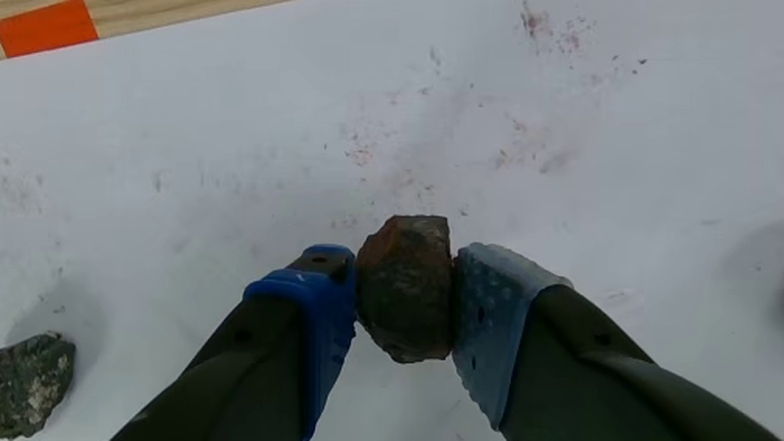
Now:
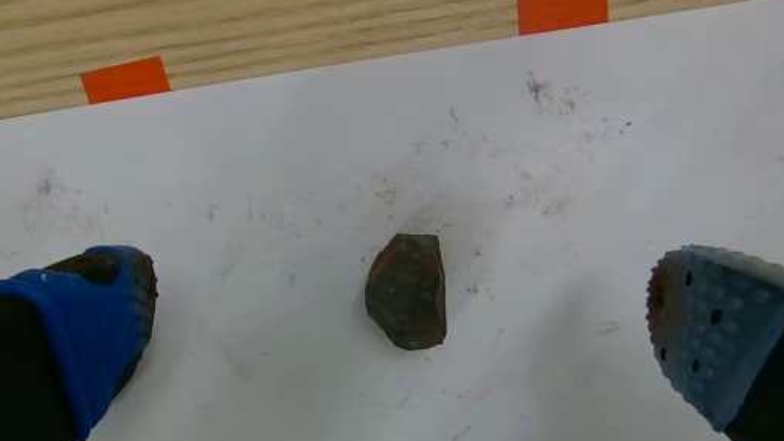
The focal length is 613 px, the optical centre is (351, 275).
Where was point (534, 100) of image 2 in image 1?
[530, 36]
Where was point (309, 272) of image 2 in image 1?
[274, 245]
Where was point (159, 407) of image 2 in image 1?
[119, 395]
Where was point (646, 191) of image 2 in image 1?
[662, 142]
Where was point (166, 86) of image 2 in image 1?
[94, 33]
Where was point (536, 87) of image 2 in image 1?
[531, 21]
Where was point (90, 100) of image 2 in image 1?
[7, 53]
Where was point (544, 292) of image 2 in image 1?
[542, 261]
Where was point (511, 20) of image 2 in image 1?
out of view
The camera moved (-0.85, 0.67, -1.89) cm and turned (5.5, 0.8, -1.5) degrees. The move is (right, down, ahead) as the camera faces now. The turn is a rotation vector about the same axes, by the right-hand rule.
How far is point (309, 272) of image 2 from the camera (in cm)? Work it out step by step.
Same point in image 1: (274, 245)
Lens distortion: small
Without the rotation = (274, 245) rotated by (-5.5, -0.8, 1.5) degrees = (265, 302)
Parallax in x = 265 − 309 = -44 px
Pixels from centre = 265 − 351 = -86 px
Depth = (focal length × move right − pixels from centre × move ahead) ÷ parallax = (613 × (-0.85) − (-86) × (-1.89)) ÷ (-44) = (-521.05 − 162.54) ÷ (-44) = -683.59 ÷ (-44) = 15.5 cm
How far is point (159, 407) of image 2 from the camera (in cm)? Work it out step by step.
Same point in image 1: (119, 395)
Lens distortion: small
Without the rotation = (119, 395) rotated by (-5.5, -0.8, 1.5) degrees = (100, 452)
Parallax in x = 100 − 159 = -59 px
Pixels from centre = 100 − 351 = -251 px
Depth = (focal length × move right − pixels from centre × move ahead) ÷ parallax = (613 × (-0.85) − (-251) × (-1.89)) ÷ (-59) = (-521.05 − 474.39) ÷ (-59) = -995.44 ÷ (-59) = 16.9 cm
